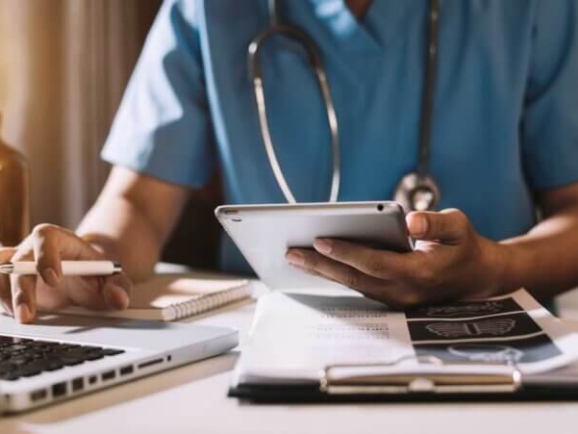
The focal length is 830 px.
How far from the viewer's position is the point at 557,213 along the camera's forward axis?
1.10 metres

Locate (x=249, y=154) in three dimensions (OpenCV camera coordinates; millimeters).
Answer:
(-55, -87, 1153)

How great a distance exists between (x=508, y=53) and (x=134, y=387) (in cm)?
77

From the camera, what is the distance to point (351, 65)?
113cm

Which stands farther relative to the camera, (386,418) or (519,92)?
(519,92)

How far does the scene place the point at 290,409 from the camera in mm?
486

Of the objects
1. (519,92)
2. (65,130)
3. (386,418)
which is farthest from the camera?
(65,130)

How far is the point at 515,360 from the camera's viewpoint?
1.70 feet

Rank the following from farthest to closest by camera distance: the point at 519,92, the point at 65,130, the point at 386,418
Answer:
the point at 65,130 > the point at 519,92 > the point at 386,418

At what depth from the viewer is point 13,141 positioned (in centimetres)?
139

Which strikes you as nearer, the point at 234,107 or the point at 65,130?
the point at 234,107

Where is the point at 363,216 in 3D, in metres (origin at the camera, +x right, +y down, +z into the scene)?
(0.05, 0.00, 0.61)

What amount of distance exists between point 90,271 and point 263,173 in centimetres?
43

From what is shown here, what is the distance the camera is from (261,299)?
29.7 inches

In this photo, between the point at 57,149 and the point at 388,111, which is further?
the point at 57,149

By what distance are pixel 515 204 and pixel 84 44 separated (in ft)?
2.68

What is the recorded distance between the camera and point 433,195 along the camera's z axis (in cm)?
106

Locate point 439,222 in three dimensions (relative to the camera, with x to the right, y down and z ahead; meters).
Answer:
(0.13, 0.00, 0.70)

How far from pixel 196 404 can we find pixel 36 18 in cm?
110

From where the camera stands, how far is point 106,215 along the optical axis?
106 cm

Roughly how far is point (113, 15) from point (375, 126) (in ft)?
2.24

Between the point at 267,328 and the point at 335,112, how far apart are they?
1.86 feet

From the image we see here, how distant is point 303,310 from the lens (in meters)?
0.70
